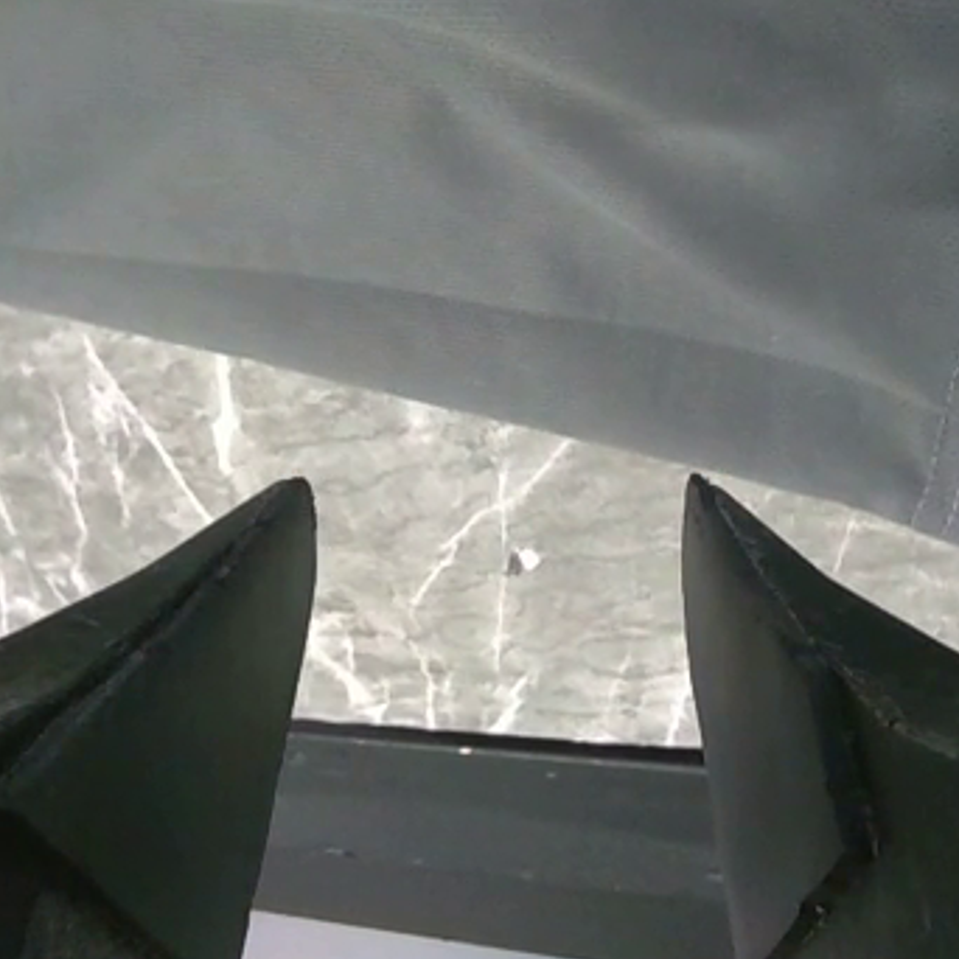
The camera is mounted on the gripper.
### What's the straight-line gap from fingertip to the grey cloth at <730, 85>?
[1] 8.5 centimetres [2] 13.4 centimetres [3] 3.4 centimetres [4] 5.4 centimetres
1

